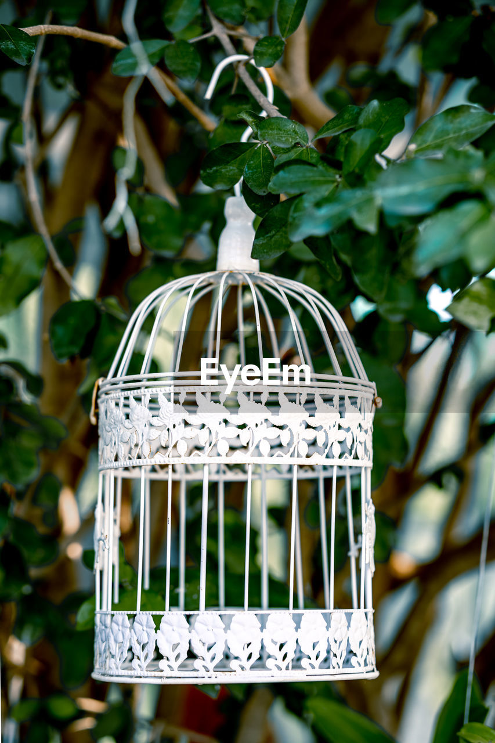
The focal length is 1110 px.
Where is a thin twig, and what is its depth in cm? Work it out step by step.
Location: (32, 180)
Endpoints: (39, 40), (79, 299)
Span in pixels = sqrt((79 - 39)^2 + (299 - 40)^2) = 262 px
Physical span: about 17.5 cm
Depth = focal length * physical span / span in pixels = 1110 * 17.5 / 262 = 74.1 cm
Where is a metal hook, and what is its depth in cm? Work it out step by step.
Location: (267, 85)
Endpoints: (238, 54), (240, 194)
Span in pixels = sqrt((240 - 238)^2 + (194 - 54)^2) = 140 px
Physical span: about 7.8 cm
Depth = focal length * physical span / span in pixels = 1110 * 7.8 / 140 = 61.8 cm
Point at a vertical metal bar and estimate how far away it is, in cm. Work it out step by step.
Location: (246, 541)
Endpoints: (245, 610), (249, 462)
Span in pixels = sqrt((249 - 245)^2 + (610 - 462)^2) = 148 px
Physical span: about 7.4 cm
Depth = focal length * physical span / span in pixels = 1110 * 7.4 / 148 = 55.5 cm
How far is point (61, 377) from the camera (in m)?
0.94
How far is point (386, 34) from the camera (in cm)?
99.6
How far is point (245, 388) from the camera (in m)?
0.57
